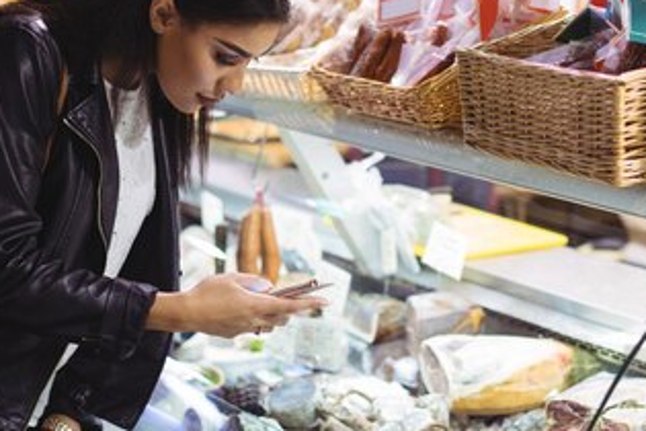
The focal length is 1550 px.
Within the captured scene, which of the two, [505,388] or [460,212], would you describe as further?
[460,212]

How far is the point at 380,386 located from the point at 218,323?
72 centimetres

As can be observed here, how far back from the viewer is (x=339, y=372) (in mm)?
3151

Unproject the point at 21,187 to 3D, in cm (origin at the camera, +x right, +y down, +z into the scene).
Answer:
(-42, -4, 221)

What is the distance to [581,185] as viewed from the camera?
7.38ft

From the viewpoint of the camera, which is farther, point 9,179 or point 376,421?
point 376,421

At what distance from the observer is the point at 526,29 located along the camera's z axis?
251cm

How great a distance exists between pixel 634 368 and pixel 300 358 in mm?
829

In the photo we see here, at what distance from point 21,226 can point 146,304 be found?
21 centimetres

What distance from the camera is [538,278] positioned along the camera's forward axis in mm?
3121

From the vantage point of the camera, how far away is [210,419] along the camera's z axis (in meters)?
3.03

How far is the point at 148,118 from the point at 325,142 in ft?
3.34

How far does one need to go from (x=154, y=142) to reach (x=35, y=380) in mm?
410

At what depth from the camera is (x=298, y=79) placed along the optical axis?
9.92 ft

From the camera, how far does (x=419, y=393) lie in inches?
118

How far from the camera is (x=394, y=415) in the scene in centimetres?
284

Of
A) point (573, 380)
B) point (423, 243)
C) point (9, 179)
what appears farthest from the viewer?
point (423, 243)

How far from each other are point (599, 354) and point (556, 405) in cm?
17

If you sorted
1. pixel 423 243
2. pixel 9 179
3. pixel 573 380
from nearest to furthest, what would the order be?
pixel 9 179 < pixel 573 380 < pixel 423 243

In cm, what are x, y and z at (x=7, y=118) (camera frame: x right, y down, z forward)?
(-44, -14, 219)

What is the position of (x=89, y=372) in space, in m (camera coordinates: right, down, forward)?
(-0.39, 0.26, 2.60)

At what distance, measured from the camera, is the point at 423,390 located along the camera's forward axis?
2.99 meters
